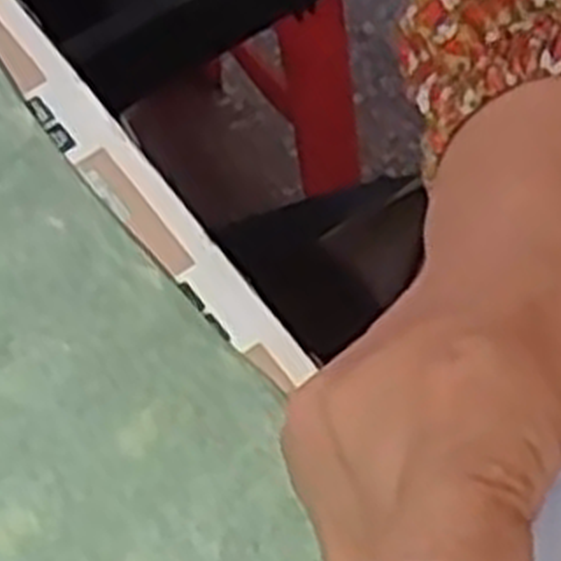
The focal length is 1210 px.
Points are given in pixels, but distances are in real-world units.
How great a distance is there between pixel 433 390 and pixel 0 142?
0.264 meters

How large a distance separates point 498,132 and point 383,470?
11.2 centimetres

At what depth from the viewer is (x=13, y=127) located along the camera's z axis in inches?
17.31

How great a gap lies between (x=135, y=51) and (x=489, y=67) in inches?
17.15

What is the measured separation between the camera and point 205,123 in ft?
4.545

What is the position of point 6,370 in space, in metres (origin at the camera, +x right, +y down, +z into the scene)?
(-0.090, 0.030, 0.394)

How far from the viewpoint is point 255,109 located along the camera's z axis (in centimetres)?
140.1

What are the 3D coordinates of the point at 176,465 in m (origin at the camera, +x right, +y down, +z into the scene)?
(-0.033, 0.058, 0.378)

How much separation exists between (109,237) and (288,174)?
0.962 m

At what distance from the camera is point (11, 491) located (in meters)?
0.373

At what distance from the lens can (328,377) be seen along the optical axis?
24.6 cm

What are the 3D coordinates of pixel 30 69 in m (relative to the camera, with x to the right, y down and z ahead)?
(-0.093, -0.078, 0.453)

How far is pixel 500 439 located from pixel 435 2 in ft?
0.564

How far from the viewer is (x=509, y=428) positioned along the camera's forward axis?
209mm

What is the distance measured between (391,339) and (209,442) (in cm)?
15.4

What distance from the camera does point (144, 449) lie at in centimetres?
38.1

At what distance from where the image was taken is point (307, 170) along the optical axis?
40.19 inches

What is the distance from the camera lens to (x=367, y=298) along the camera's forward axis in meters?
0.537
